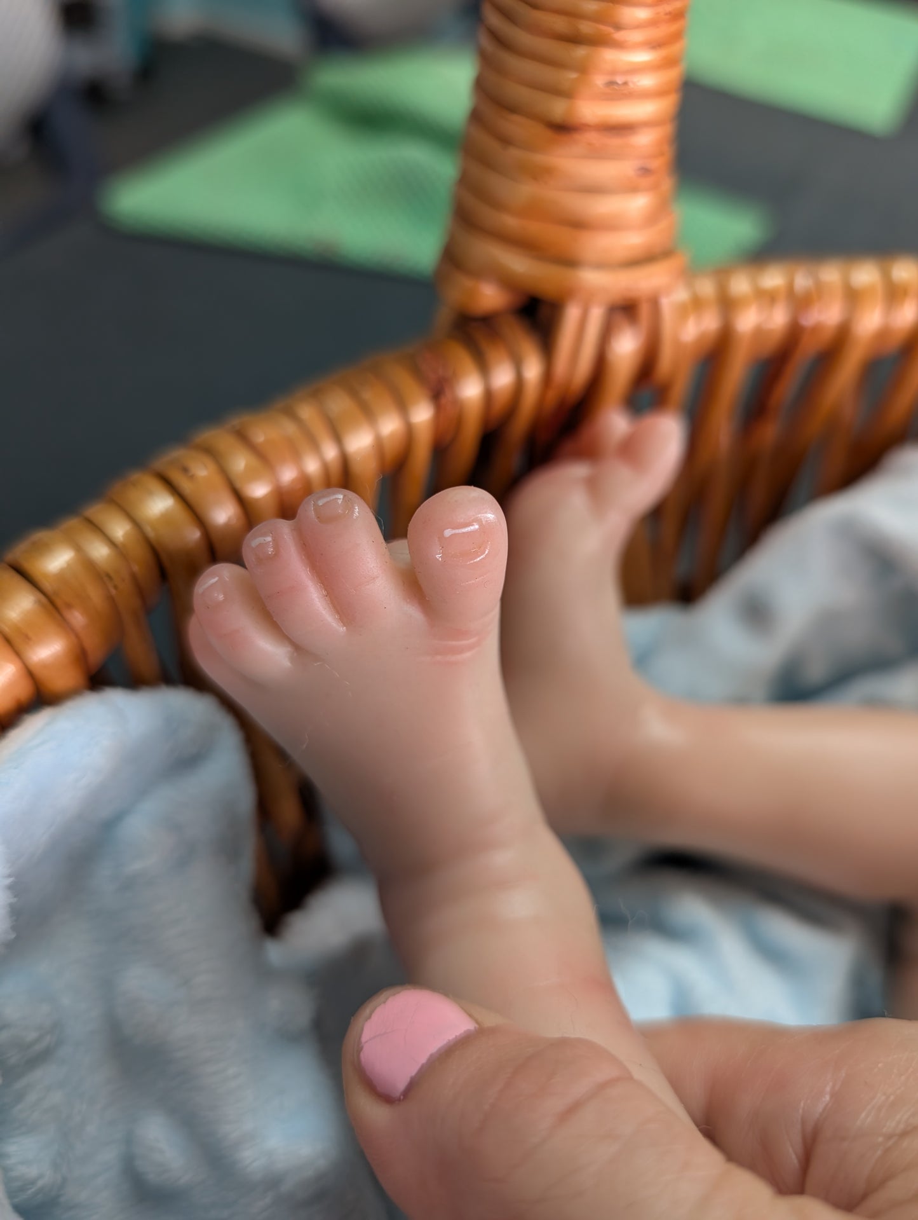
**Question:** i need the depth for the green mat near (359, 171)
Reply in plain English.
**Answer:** The green mat near (359, 171) is at a depth of 112.3 cm.

